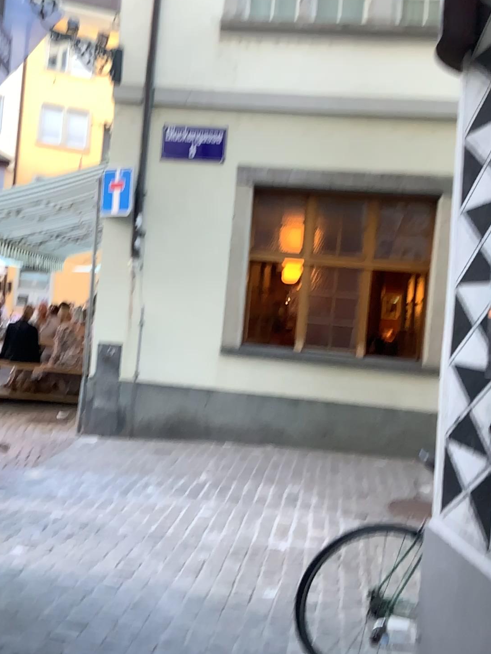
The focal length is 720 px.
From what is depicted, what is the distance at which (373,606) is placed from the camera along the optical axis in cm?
330

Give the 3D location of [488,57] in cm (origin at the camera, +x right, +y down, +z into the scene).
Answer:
(79, -88, 233)

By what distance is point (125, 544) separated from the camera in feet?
14.5

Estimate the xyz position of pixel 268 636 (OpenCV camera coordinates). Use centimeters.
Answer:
(10, 139, 332)

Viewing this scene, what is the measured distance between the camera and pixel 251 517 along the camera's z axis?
5.03 meters

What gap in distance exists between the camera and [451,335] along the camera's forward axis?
2520 mm

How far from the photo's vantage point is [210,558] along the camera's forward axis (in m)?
4.32

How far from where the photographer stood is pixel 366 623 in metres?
3.43

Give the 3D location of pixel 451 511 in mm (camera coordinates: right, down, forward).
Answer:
(680, 608, 2424)

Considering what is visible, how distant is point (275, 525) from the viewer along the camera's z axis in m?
4.91

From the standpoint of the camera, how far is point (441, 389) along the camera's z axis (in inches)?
100

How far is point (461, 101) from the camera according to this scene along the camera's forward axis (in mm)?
2560
